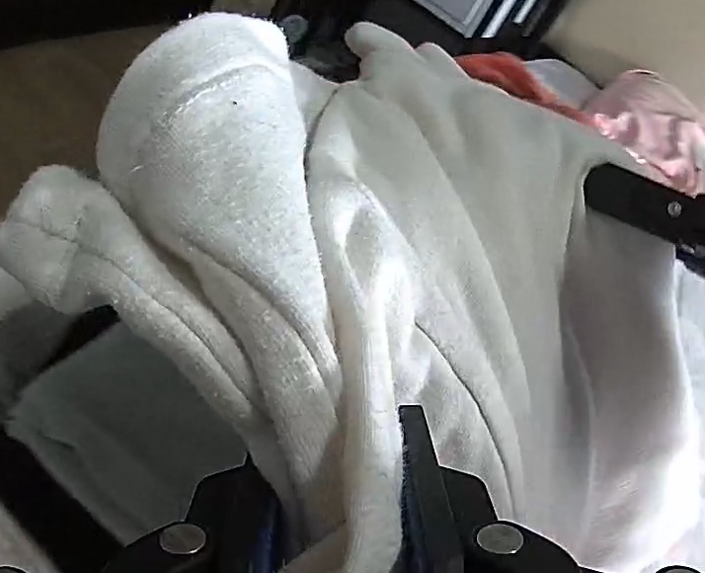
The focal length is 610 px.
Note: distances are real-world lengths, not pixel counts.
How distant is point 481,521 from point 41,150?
1.177 meters

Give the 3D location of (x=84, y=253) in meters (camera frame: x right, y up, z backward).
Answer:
(-0.048, 0.006, -0.102)

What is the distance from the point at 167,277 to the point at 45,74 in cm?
135.1

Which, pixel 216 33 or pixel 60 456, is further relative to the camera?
pixel 60 456

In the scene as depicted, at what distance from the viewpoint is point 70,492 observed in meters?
0.208

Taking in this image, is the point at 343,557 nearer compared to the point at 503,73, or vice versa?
the point at 343,557

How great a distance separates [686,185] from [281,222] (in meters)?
1.098

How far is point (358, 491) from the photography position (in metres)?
0.094

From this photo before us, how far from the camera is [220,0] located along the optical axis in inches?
58.89

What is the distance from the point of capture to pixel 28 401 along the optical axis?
22.0 centimetres

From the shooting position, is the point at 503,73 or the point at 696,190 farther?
the point at 696,190

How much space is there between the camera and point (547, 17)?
133.5cm

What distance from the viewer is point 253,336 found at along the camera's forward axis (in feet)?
0.342

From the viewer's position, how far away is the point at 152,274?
0.107m

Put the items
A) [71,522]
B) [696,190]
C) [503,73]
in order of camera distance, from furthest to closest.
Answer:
1. [696,190]
2. [503,73]
3. [71,522]

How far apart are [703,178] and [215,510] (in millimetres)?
1178

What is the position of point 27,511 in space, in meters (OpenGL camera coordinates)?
(-0.128, -0.090, -0.204)

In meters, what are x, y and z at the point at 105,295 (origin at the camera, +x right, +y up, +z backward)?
(-0.045, -0.002, -0.103)

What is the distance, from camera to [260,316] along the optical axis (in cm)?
10.4

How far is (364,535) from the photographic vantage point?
9.1cm

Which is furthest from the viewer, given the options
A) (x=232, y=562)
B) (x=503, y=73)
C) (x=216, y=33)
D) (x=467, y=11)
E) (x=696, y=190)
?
(x=467, y=11)

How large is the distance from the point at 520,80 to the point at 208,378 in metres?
0.435

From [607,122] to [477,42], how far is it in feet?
1.067
